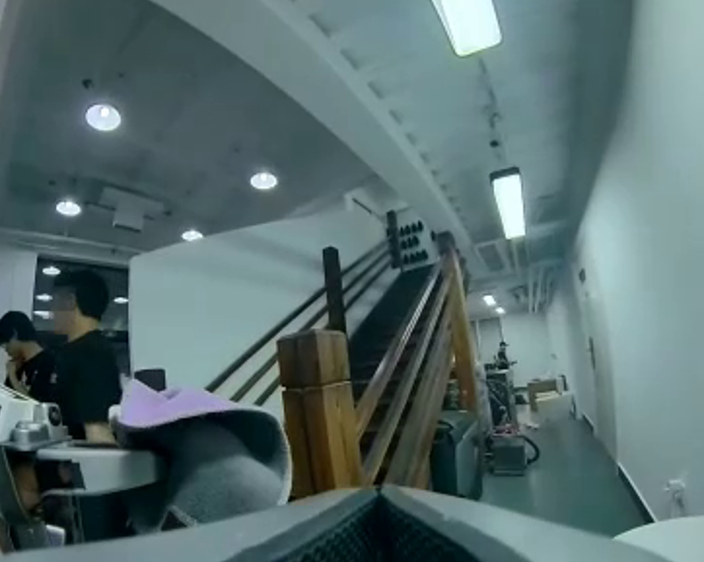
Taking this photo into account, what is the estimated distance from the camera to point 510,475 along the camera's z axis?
1.73 m

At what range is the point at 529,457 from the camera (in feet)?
6.28

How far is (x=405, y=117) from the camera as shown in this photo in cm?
191.0

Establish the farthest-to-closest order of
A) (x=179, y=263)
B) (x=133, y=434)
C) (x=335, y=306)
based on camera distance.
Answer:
1. (x=335, y=306)
2. (x=179, y=263)
3. (x=133, y=434)

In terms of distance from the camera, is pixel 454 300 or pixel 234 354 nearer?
pixel 234 354

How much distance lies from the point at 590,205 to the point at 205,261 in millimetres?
2935

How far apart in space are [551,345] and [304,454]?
503.6 cm

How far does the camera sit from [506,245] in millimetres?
3489

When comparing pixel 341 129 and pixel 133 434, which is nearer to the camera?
pixel 133 434

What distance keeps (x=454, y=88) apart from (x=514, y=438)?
2594 mm

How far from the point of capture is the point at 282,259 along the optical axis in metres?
2.97

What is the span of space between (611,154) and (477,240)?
223.0 cm

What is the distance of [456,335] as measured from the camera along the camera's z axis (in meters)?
2.38

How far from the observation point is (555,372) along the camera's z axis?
4073 millimetres

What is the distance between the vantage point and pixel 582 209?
6.645ft

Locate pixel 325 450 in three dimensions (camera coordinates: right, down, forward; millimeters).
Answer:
(-71, 403, 632)

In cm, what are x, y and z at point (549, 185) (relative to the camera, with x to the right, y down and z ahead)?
(193.5, -104.0, 260.9)

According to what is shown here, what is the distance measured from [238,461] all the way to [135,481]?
3.37 inches

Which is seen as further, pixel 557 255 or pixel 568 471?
pixel 557 255

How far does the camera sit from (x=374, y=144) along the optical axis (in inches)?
71.87

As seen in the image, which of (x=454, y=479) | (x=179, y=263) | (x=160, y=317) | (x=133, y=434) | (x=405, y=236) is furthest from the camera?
(x=405, y=236)

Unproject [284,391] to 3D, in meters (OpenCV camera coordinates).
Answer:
(-0.182, 0.286, 0.732)

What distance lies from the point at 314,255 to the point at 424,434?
244.7 cm
